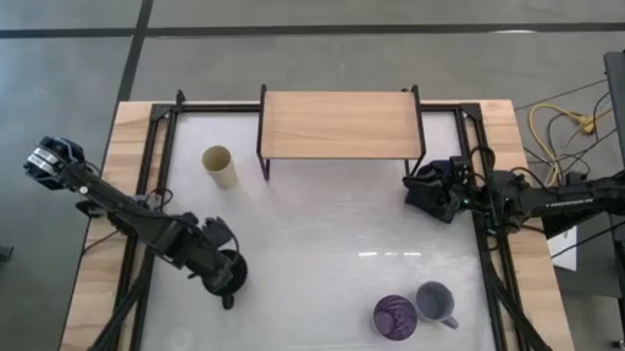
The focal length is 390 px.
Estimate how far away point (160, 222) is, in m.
0.688
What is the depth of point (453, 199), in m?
0.763
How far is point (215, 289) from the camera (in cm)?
82.0
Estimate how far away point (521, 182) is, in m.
0.776
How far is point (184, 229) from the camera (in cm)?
70.2
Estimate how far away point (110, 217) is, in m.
0.884
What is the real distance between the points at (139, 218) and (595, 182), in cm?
89.8
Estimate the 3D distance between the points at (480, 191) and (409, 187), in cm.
15.1
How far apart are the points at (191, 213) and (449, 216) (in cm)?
56.2
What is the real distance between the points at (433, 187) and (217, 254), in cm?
46.4
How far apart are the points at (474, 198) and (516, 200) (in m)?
0.097
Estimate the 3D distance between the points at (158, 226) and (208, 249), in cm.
10.9
